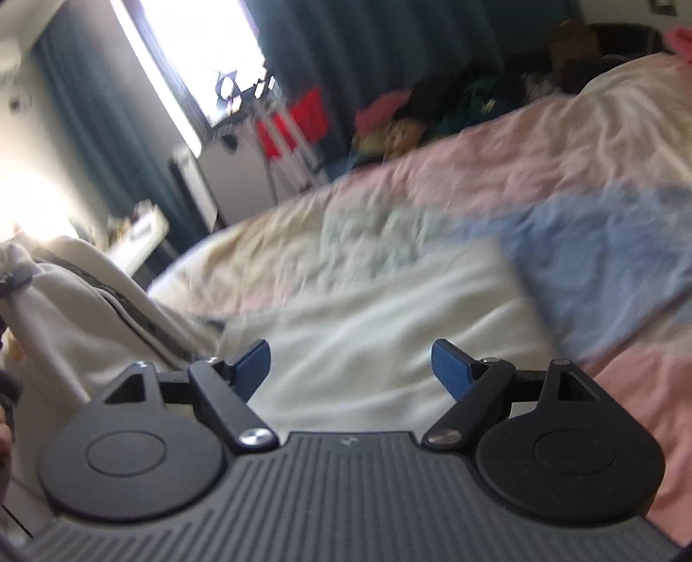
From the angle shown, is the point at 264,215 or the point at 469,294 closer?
the point at 469,294

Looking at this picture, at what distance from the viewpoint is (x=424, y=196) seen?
481 mm

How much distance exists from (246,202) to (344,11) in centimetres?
121.2

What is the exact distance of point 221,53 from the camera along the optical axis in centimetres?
139.7

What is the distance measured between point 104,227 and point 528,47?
274.0cm

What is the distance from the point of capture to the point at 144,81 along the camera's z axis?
4.486 ft

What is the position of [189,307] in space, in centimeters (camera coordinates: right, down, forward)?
(-29.7, 6.6, 53.2)

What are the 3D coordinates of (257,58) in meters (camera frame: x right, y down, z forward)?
(-0.519, -1.157, 1.425)

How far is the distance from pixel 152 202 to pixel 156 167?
8.64 inches

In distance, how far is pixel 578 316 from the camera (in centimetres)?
22.9

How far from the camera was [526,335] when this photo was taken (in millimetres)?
202

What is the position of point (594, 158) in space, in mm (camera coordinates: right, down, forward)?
(372, -174, 373)

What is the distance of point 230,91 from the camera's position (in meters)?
0.94

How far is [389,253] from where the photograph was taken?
42.5 cm

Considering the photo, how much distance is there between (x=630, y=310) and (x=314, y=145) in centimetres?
135.7

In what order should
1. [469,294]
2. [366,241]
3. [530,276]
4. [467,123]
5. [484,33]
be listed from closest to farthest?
[469,294] → [530,276] → [366,241] → [467,123] → [484,33]

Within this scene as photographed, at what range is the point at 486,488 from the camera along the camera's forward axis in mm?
43

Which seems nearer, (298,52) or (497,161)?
(497,161)

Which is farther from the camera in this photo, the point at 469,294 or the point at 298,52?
the point at 298,52

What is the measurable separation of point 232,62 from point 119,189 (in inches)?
42.03

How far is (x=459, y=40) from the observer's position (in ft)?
4.07

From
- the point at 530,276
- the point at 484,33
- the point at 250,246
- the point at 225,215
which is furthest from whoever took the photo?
the point at 225,215

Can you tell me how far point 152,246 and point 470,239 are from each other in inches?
68.99
